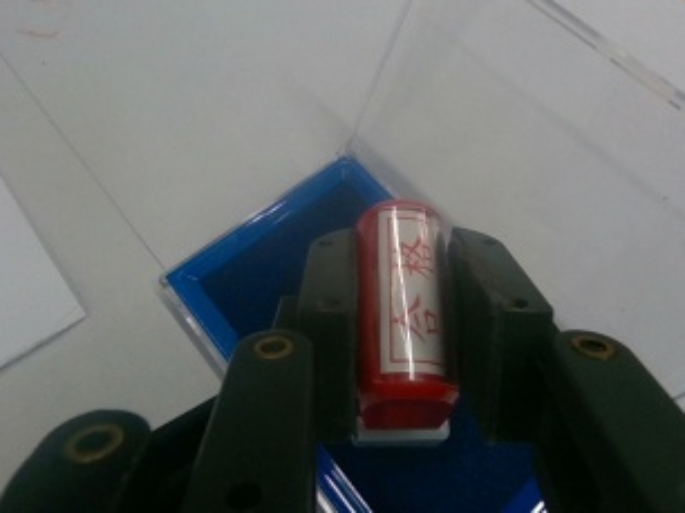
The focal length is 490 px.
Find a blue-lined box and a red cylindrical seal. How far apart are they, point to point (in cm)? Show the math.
Blue-lined box: at (256, 269), depth ≈ 16.9 cm
Red cylindrical seal: at (401, 312), depth ≈ 9.0 cm
Offset across the image ≈ 4.4 cm
Depth offset = 16.9 - 9.0 = 7.9 cm
Total distance = sqrt(offset across the image^2 + depth offset^2) = sqrt(4.4^2 + 7.9^2) = 9.0 cm
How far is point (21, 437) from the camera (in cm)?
15.7
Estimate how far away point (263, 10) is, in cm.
25.0
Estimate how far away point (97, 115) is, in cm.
21.6
